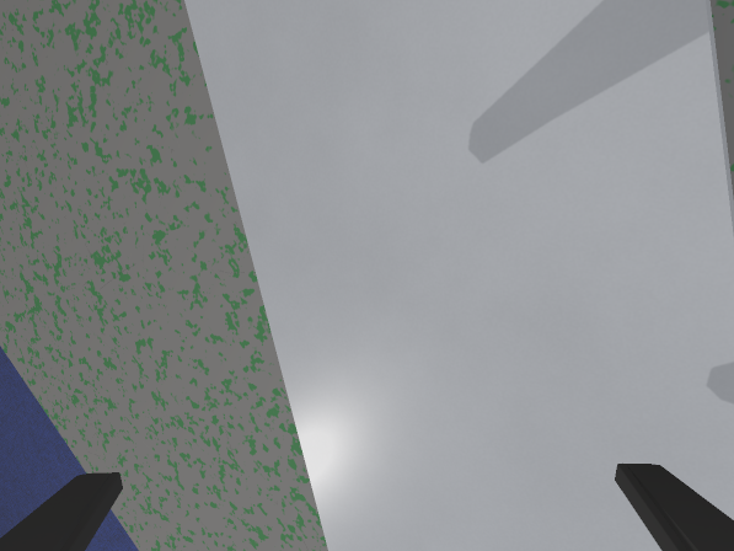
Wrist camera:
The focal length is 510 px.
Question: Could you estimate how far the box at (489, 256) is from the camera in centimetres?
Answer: About 13.4 centimetres

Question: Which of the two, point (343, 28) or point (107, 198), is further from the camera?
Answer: Point (107, 198)

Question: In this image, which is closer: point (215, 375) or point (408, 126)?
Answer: Point (408, 126)

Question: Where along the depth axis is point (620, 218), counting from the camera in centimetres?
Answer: About 11.7 centimetres

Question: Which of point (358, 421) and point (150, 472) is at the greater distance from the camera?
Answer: Point (150, 472)

